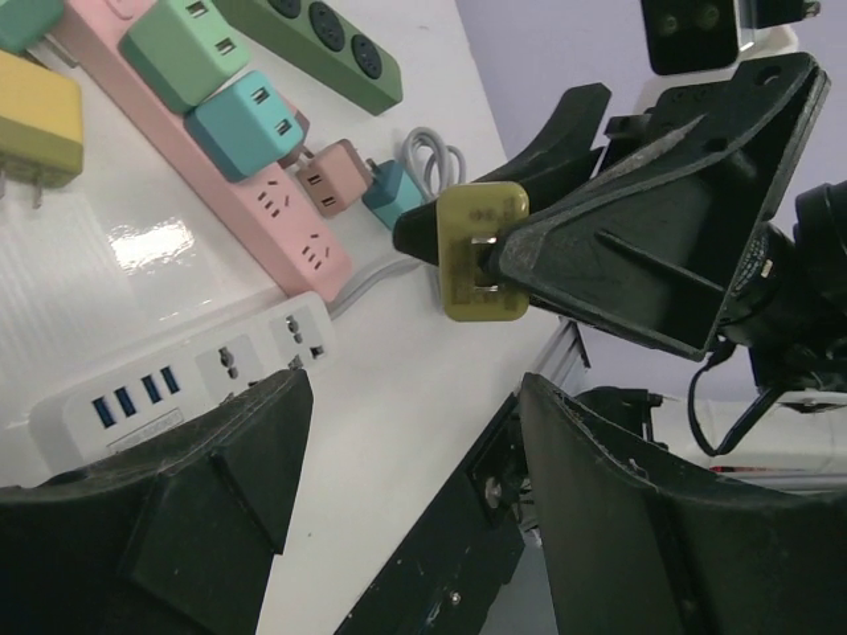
Measured against the teal plug located at 245,128, the yellow plug located at 43,151 falls to the left in the image.
Horizontal move in the image needed to bring the white power strip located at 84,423 to the teal plug located at 245,128: right.
Considering only the image's vertical axis, the way the white power strip lies from the teal plug located at 245,128 is down.
